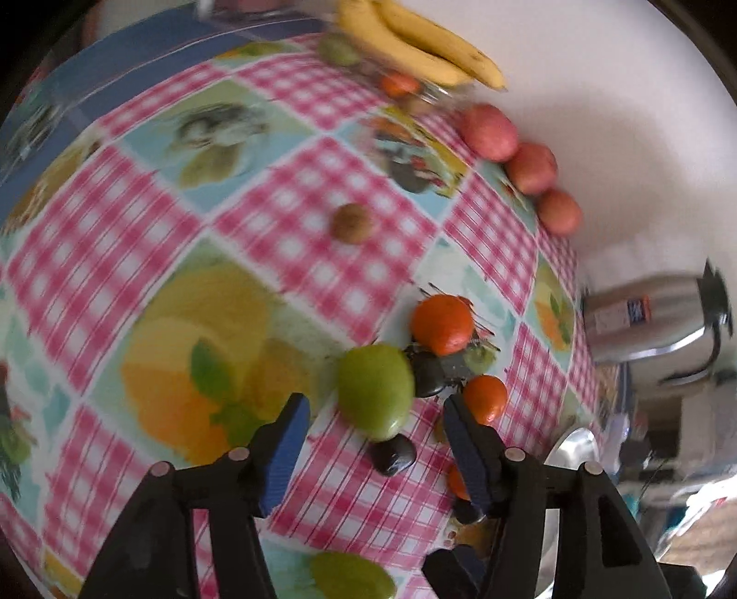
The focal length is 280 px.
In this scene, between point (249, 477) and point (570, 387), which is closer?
point (249, 477)

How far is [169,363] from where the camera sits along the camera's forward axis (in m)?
0.115

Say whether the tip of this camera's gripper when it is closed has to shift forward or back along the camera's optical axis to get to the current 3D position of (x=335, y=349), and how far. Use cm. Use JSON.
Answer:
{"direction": "forward", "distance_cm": 3.0}

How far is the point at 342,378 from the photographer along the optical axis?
0.478ft

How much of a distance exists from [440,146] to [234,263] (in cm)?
24.5

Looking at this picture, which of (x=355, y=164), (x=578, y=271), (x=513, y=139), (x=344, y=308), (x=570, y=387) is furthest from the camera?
(x=578, y=271)

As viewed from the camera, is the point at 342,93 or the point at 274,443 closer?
the point at 274,443

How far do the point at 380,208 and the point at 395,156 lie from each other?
0.064m

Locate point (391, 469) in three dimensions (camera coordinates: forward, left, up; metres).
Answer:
(0.143, -0.010, -0.081)

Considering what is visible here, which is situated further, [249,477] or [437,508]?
[437,508]

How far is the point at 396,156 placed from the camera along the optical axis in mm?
215

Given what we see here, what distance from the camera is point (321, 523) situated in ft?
0.434

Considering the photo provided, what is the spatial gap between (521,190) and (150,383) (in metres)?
0.433

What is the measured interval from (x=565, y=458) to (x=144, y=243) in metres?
0.449

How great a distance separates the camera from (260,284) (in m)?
0.147

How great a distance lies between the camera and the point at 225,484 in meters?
0.060

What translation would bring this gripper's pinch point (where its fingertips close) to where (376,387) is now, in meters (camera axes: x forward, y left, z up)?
(0.007, -0.002, 0.003)

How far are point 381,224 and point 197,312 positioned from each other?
0.135 metres

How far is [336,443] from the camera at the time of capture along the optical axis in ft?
0.490

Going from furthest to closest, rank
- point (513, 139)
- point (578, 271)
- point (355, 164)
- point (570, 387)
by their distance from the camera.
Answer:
point (578, 271)
point (570, 387)
point (513, 139)
point (355, 164)

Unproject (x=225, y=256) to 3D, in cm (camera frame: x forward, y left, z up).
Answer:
(13.9, 8.2, 3.8)

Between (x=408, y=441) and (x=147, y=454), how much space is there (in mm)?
145

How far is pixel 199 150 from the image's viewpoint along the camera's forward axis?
0.137m

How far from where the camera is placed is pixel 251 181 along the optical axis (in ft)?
0.501

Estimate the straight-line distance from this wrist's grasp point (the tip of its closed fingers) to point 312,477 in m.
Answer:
0.061

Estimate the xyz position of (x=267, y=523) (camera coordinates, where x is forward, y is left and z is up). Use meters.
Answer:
(0.119, 0.058, -0.109)

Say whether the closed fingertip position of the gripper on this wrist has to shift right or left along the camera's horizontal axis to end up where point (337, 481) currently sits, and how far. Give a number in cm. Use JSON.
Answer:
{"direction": "left", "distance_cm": 2.1}
